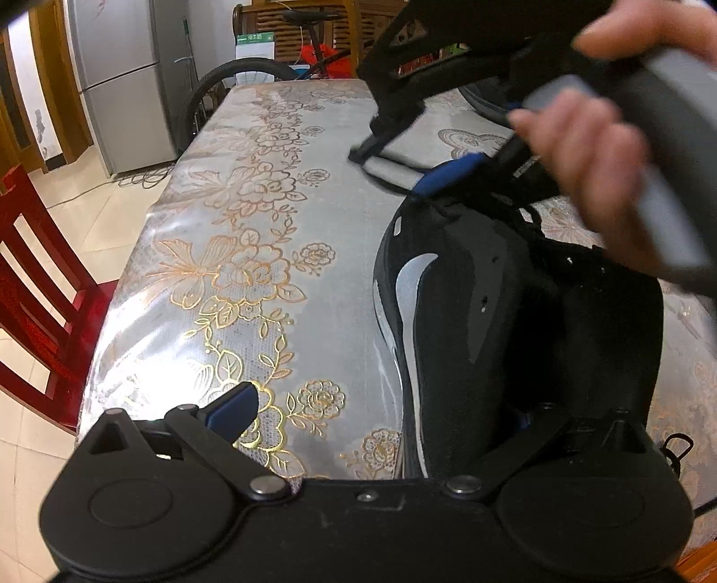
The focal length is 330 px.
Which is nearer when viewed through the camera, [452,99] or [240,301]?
[240,301]

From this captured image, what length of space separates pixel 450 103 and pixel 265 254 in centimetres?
45.0

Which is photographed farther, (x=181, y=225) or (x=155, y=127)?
(x=155, y=127)

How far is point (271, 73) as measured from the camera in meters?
1.147

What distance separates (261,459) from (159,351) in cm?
10.1

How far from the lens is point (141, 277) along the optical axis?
0.737ft

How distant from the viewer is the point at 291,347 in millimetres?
201

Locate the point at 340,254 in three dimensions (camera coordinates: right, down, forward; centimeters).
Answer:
(-2.0, -4.1, 25.1)

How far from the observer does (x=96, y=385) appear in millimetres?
168

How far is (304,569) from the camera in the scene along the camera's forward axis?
4.0 centimetres

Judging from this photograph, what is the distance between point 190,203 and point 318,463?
0.864 feet

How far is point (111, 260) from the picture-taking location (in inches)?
46.78

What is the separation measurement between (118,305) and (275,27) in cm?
212.1

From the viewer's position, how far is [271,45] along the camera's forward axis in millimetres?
1222

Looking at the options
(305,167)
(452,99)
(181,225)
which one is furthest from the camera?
(452,99)

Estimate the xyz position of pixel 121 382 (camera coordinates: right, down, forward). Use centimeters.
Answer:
(-16.2, 4.9, 17.3)

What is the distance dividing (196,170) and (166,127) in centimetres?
164.9

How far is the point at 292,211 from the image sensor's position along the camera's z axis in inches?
10.96

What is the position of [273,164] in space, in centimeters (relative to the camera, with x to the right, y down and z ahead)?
(-10.0, -15.3, 32.5)

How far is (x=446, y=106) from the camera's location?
47.2cm

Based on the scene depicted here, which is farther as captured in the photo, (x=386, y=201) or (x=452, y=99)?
(x=452, y=99)

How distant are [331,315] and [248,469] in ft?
0.514

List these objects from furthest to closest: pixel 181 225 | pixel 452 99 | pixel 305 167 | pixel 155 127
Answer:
pixel 155 127 > pixel 452 99 > pixel 305 167 > pixel 181 225
